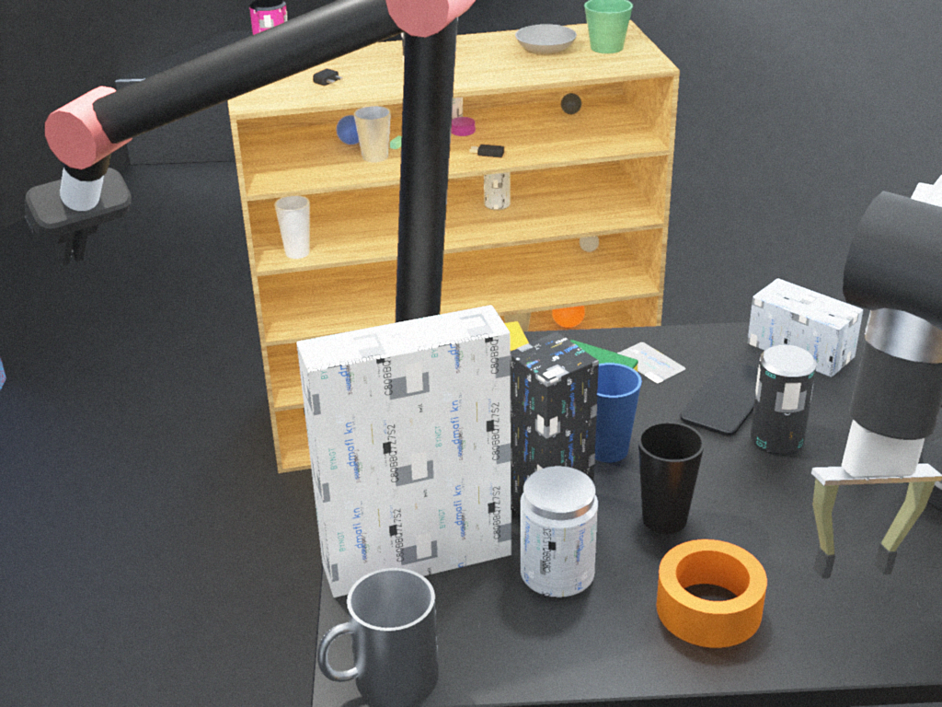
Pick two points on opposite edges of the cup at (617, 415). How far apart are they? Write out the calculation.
Real size: about 11.8 cm
Edge pixels: (616, 461), (620, 364)
Apparent size = sqrt((620 - 616)^2 + (461 - 364)^2) = 97 px
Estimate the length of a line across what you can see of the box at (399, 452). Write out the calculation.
Real size: about 20.8 cm
Edge pixels: (310, 463), (510, 440)
Apparent size = sqrt((510 - 310)^2 + (463 - 440)^2) = 201 px
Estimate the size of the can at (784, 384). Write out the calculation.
Real size: about 13.4 cm
Edge pixels: (775, 453), (790, 345)
Apparent size = sqrt((790 - 775)^2 + (453 - 345)^2) = 109 px
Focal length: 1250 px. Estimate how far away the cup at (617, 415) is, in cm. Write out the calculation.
Distance = focal length * real size / apparent size = 1250 * 11.8 / 97 = 152.1 cm
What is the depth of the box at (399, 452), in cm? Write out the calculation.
Distance = focal length * real size / apparent size = 1250 * 20.8 / 201 = 129.4 cm
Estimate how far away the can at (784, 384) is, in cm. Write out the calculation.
Distance = focal length * real size / apparent size = 1250 * 13.4 / 109 = 153.7 cm
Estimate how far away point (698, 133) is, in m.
4.041
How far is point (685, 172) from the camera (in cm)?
379.8
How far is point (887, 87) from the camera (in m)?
4.324
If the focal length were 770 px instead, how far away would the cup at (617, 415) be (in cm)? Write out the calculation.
Distance = focal length * real size / apparent size = 770 * 11.8 / 97 = 93.7 cm
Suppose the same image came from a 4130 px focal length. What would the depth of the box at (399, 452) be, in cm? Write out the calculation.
Distance = focal length * real size / apparent size = 4130 * 20.8 / 201 = 427.4 cm
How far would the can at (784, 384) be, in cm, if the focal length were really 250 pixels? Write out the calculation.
Distance = focal length * real size / apparent size = 250 * 13.4 / 109 = 30.7 cm
